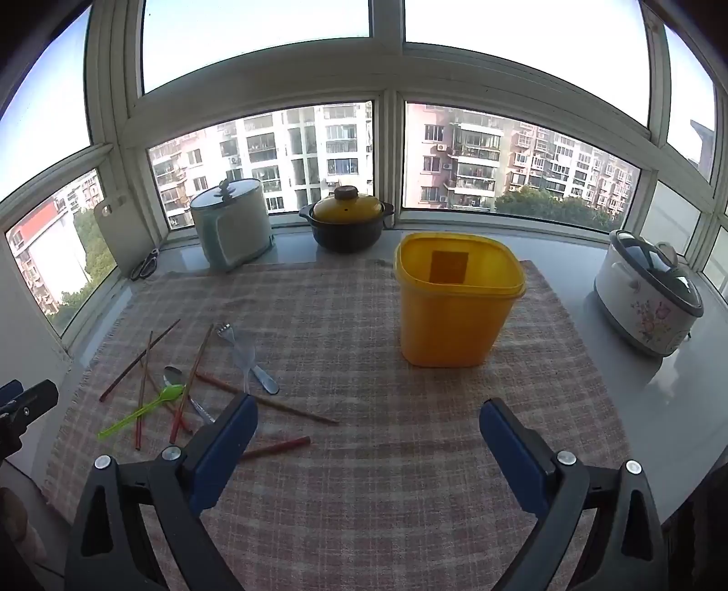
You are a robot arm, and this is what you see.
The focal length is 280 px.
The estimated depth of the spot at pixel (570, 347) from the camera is 0.37m.
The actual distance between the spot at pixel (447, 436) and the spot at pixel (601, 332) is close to 0.38m.
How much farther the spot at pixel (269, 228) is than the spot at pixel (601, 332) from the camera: 0.20m.
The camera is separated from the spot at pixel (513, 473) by 0.08m.
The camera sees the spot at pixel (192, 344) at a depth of 0.39m.
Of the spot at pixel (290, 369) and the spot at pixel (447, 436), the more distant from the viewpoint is the spot at pixel (290, 369).
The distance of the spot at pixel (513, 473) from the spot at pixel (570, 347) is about 0.41m.
